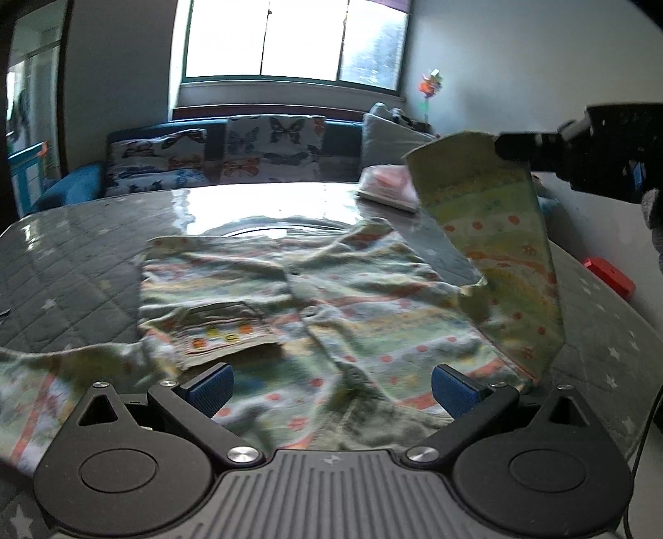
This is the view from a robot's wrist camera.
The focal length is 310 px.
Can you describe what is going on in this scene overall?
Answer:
A pale, multicoloured striped shirt is spread out on a table with a grey, star-patterned quilted cover, and a black robot gripper on the right is lifting one of its sleeves. Another gripper's dark jaws with blue pads show at the bottom of the view. Behind the table are a blue sofa with patterned cushions and a bright window.
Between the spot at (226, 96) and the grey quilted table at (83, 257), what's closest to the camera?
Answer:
The grey quilted table at (83, 257), I think.
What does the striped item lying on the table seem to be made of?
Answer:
It seems to be made of soft woven fabric, probably cotton.
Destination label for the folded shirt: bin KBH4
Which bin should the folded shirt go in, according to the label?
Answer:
The folded shirt should go in bin KBH4.
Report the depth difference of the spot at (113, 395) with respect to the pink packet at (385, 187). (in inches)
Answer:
Roughly -18.8 inches.
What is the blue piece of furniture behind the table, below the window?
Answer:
A sofa with patterned cushions
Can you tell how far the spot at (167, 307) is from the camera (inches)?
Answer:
It's about 9.6 inches away.
